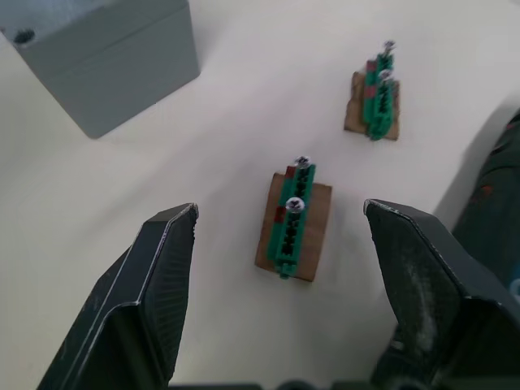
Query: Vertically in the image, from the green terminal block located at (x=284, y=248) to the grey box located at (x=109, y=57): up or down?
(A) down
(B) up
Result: (B) up
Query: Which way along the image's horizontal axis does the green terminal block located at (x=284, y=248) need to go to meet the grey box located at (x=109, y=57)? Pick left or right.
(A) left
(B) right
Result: (A) left
